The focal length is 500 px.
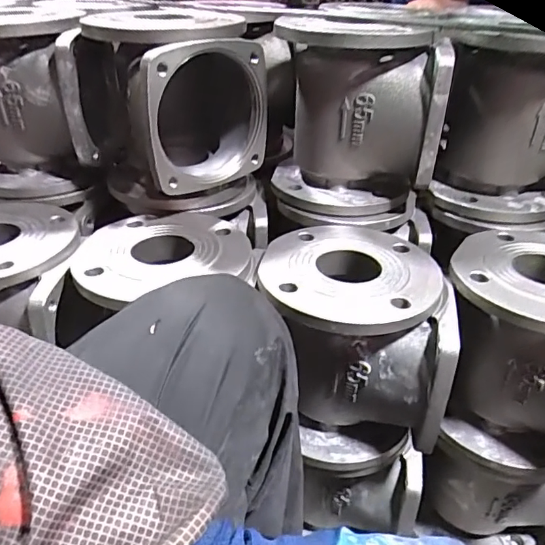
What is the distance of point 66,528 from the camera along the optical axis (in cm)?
21.9

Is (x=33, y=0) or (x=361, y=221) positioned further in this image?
(x=33, y=0)

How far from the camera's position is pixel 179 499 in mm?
233

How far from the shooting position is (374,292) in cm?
45.9

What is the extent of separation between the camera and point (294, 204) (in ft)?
1.944

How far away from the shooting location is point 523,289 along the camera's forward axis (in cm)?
45.9

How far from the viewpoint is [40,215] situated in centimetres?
59.4

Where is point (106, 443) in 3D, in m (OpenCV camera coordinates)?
(-0.078, 0.080, 0.236)

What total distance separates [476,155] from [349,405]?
1.055 ft

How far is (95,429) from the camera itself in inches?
9.38

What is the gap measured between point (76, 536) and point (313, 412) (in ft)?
1.118

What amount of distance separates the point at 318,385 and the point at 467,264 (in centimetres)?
19.0

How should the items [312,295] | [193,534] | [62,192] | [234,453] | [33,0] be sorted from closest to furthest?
[193,534] → [234,453] → [312,295] → [62,192] → [33,0]

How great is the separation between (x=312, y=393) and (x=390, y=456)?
0.379ft

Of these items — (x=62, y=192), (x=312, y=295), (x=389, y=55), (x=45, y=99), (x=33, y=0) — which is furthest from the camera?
(x=33, y=0)

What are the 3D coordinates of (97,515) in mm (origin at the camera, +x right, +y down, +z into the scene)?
(-78, 109, 226)

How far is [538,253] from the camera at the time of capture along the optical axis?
0.508 m

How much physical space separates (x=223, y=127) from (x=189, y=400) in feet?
1.402

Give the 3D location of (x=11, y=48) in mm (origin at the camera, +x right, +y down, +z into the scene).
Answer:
(-290, -249, 560)

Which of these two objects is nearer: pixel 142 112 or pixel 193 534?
pixel 193 534

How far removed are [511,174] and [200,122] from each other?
1.227 feet

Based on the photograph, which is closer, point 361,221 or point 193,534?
point 193,534

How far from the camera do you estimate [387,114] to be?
1.748 feet
